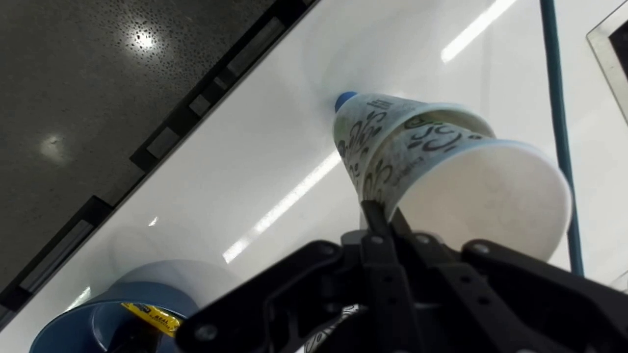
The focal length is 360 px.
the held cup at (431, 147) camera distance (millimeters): 156
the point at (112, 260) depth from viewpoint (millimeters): 378
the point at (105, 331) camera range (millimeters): 404
